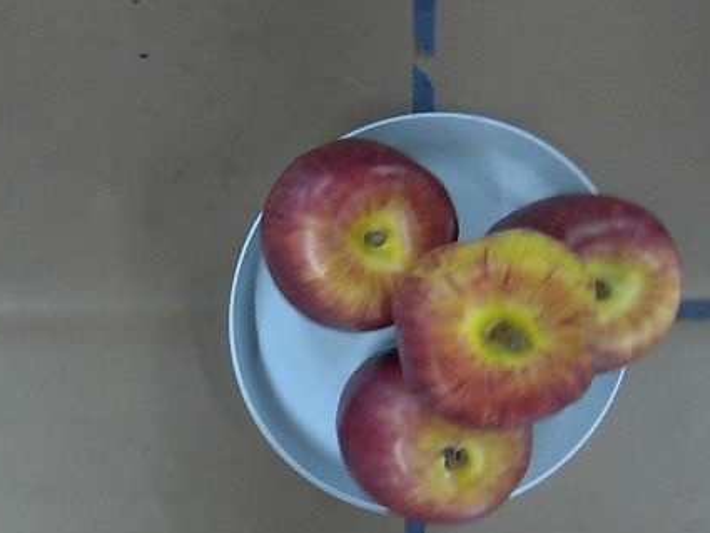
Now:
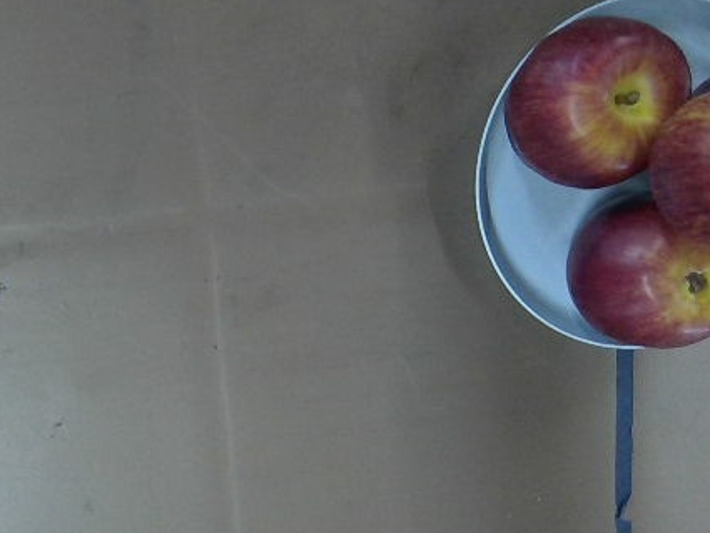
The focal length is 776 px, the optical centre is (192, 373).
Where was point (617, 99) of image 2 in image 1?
[365, 238]
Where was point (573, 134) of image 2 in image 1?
[309, 273]
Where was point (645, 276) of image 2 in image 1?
[397, 444]
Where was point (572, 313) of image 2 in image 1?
[342, 468]
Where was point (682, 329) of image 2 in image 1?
[440, 510]
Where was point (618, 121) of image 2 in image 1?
[360, 264]
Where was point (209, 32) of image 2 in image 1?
out of view
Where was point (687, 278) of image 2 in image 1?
[442, 452]
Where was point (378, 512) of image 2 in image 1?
out of view
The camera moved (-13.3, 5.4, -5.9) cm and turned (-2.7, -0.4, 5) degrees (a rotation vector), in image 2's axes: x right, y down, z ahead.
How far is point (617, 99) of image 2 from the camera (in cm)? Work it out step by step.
Same point in image 1: (365, 238)
Lens distortion: small
Without the rotation = (365, 238) rotated by (2.7, 0.4, -5) degrees = (358, 185)
Shift in x = 358 - 617 = -259 px
Pixels from centre = 358 - 192 = 166 px
Depth = (focal length · move right - pixels from centre · move ahead) / shift = (776 · (-13.3) - 166 · (-5.9)) / (-259) = (-10320.8 - (-979.4)) / (-259) = -9341.4 / (-259) = 36.1 cm
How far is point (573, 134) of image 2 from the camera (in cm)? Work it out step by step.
Same point in image 1: (309, 273)
Lens distortion: small
Without the rotation = (309, 273) rotated by (2.7, 0.4, -5) degrees = (305, 225)
Shift in x = 305 - 573 = -268 px
Pixels from centre = 305 - 192 = 113 px
Depth = (focal length · move right - pixels from centre · move ahead) / shift = (776 · (-13.3) - 113 · (-5.9)) / (-268) = (-10320.8 - (-666.7)) / (-268) = -9654.1 / (-268) = 36.0 cm
